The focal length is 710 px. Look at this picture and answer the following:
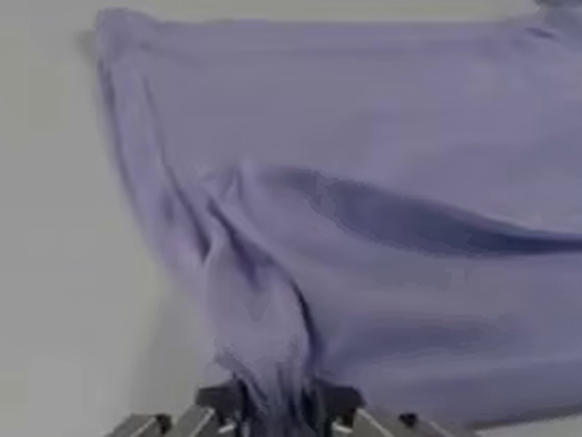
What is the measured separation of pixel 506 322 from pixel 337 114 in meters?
0.150

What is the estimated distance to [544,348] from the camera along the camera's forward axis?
0.279 m

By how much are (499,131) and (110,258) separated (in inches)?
8.97

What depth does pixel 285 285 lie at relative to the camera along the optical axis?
26.3cm

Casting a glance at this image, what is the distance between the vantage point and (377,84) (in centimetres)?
41.3

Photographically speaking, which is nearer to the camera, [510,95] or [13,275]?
[13,275]

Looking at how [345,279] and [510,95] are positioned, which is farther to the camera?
[510,95]

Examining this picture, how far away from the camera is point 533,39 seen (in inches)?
19.29

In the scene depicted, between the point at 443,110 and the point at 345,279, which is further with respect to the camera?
the point at 443,110

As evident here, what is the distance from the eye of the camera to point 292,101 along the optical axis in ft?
1.260

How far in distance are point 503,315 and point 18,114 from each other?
24.7 centimetres

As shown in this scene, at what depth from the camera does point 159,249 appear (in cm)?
28.7

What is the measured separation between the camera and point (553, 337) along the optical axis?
0.913ft

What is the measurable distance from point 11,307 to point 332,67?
244 mm

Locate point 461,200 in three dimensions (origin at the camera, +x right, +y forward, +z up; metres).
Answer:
(0.079, 0.338, 0.008)

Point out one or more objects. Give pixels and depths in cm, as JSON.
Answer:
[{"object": "T-shirt", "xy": [512, 187], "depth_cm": 35.7}]

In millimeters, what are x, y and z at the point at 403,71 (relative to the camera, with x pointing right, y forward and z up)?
(66, 430, 87)

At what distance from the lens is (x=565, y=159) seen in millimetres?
384
